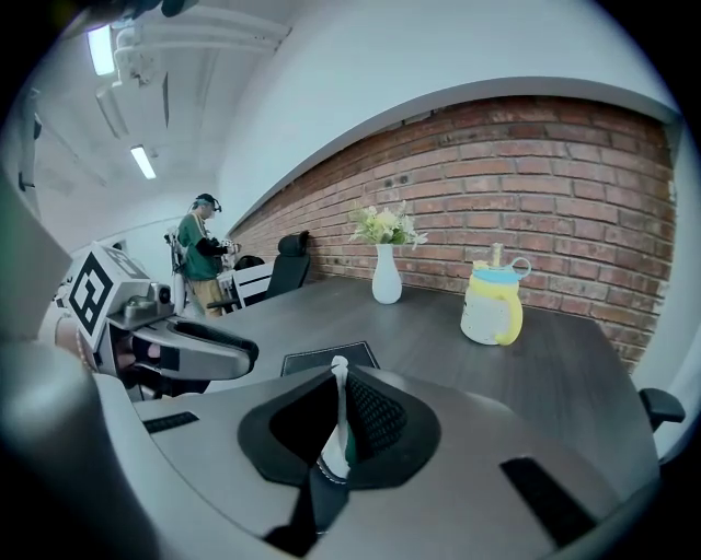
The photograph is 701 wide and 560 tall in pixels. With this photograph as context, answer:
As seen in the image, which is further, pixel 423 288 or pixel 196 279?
pixel 196 279

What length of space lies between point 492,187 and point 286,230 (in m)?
1.38

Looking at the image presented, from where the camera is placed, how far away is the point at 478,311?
11.76 inches

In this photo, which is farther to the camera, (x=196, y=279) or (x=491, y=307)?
(x=196, y=279)

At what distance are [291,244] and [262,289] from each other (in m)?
0.53

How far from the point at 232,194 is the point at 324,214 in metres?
2.05

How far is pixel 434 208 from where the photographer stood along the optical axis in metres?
0.54

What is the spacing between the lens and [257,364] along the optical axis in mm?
334

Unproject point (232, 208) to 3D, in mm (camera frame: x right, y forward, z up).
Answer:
(-1779, 2100, 1165)

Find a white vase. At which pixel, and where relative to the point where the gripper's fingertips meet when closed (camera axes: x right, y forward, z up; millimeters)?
(385,275), offset (127, 441, 84)

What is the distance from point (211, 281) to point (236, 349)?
1.66m

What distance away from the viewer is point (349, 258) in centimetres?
91.5

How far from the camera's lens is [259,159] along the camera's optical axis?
3.691 ft

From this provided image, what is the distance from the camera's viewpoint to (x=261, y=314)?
1.950 ft

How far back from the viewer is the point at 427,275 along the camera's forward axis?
636 millimetres

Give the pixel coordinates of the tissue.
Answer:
[333, 441]

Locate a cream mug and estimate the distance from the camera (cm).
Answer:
(489, 306), 27.6 cm

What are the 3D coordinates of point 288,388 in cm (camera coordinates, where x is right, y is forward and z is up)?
(-3.1, 7.5, -5.4)

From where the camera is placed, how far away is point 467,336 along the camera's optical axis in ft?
1.12

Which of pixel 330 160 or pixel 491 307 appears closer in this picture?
pixel 491 307
